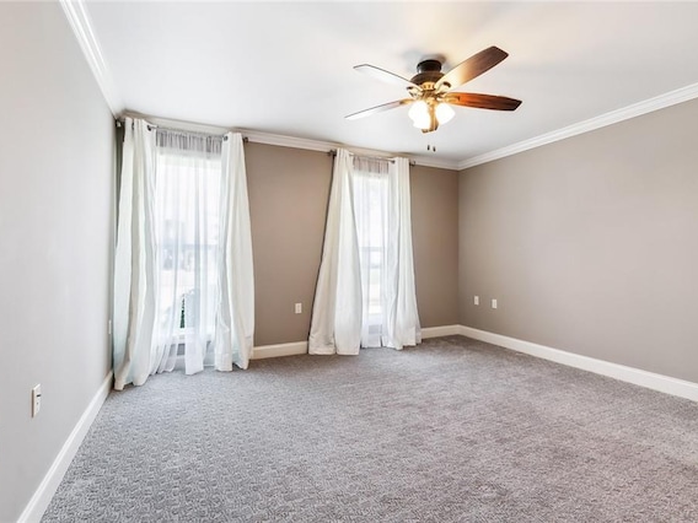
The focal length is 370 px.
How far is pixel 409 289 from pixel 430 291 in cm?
57

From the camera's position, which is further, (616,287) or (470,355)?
(470,355)

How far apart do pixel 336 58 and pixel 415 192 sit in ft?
9.08

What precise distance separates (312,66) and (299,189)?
6.05 ft

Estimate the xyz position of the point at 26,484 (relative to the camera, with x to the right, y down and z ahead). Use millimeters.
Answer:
(-1293, 895, 1530)

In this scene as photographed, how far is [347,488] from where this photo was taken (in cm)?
185

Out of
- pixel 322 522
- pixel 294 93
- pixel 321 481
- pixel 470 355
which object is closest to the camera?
pixel 322 522

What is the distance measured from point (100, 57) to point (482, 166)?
13.9 ft

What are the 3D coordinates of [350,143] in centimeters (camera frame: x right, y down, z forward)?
(3, -142, 445)

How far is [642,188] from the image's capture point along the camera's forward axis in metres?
3.24

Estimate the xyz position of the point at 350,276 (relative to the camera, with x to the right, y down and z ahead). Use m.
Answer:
(0.03, 0.18, 4.43)

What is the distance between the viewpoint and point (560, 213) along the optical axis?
13.0 feet

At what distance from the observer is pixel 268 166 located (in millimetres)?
4210

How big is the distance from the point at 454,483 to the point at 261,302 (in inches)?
111

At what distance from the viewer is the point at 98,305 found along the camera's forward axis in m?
2.79

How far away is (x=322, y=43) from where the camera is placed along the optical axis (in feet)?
7.69

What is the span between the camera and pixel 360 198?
4622mm

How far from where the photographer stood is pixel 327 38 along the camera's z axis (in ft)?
7.51

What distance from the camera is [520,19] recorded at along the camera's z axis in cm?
206

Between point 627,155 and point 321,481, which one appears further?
point 627,155

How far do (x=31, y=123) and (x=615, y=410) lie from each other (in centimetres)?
387

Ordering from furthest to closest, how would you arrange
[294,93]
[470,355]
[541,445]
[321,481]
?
[470,355] > [294,93] > [541,445] > [321,481]
